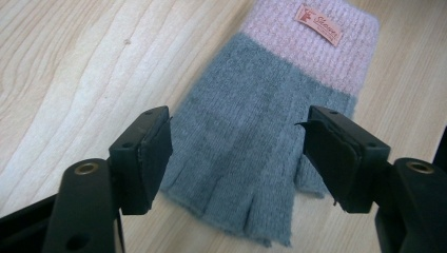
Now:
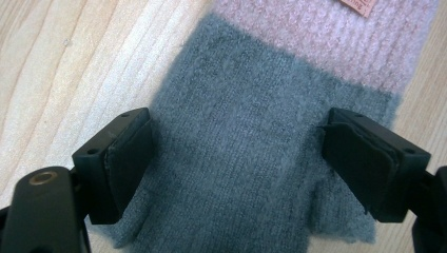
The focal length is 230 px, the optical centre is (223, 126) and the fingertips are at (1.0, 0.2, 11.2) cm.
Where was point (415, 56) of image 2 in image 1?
[364, 73]
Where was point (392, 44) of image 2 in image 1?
[350, 64]
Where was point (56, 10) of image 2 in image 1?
[120, 17]
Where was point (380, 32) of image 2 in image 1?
[343, 56]
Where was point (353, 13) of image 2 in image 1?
[328, 42]
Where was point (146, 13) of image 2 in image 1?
[186, 28]
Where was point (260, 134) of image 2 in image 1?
[267, 113]
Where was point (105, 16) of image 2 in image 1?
[156, 27]
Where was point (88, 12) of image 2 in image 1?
[144, 21]
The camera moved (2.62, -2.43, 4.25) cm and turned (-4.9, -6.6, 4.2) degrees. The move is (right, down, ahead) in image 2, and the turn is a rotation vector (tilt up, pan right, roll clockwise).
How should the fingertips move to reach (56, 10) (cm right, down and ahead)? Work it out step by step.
Match in image 1: (120, 17)
Lens distortion: small
Without the rotation = (120, 17) rotated by (4.9, 6.6, -4.2) degrees = (138, 5)
Shift in x = 138 - 56 = 82 px
Pixels from centre = 138 - 223 = -85 px
Depth = (focal length * move right - pixels from centre * move ahead) / shift = (230 * 2.62 - (-85) * 4.25) / 82 = (602.6 - (-361.25)) / 82 = 963.85 / 82 = 11.8 cm
Right of the camera ≈ -8.7 cm
Down from the camera ≈ -6.1 cm
From the fingertips = (right, down, depth) - fingertips = (-8.7, -6.1, 11.8) - (1.0, 0.2, 11.2) = (-9.7, -6.3, 0.6) cm
If I closed now, would that point be between the fingertips? no
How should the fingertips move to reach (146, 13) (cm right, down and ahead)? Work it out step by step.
Match in image 1: (186, 28)
Lens distortion: small
Without the rotation = (186, 28) rotated by (4.9, 6.6, -4.2) degrees = (204, 8)
Shift in x = 204 - 146 = 58 px
Pixels from centre = 204 - 223 = -19 px
Depth = (focal length * move right - pixels from centre * move ahead) / shift = (230 * 2.62 - (-19) * 4.25) / 58 = (602.6 - (-80.75)) / 58 = 683.35 / 58 = 11.8 cm
Right of the camera = (x - centre x) * depth / focal length = (146 - 223) * 11.8 / 230 = -4.0 cm
Down from the camera = (y - centre y) * depth / focal length = (13 - 126) * 11.8 / 230 = -5.8 cm
From the fingertips = (right, down, depth) - fingertips = (-4.0, -5.8, 11.8) - (1.0, 0.2, 11.2) = (-5.0, -6.0, 0.6) cm
If I closed now, would that point be between the fingertips? no
